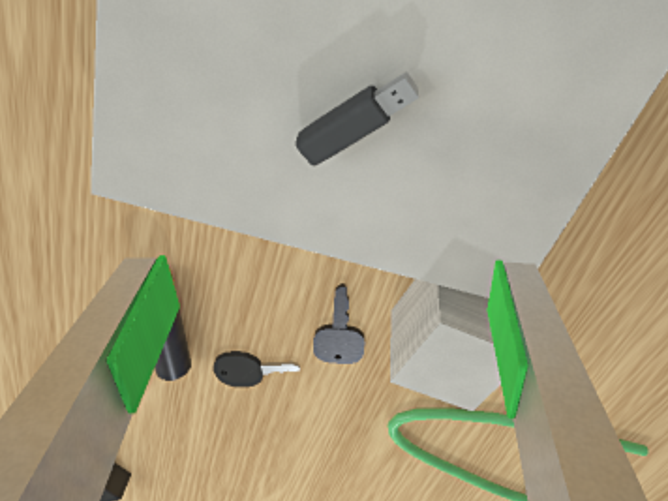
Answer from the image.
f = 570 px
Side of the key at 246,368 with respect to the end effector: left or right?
Confirmed: left.

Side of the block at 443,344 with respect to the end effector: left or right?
Confirmed: right.

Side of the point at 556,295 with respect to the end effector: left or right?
Confirmed: right.

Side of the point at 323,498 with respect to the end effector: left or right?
Confirmed: left.

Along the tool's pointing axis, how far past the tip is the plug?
7.9 centimeters ahead.

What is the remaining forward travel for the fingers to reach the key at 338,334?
11.4 centimeters in the pointing direction.

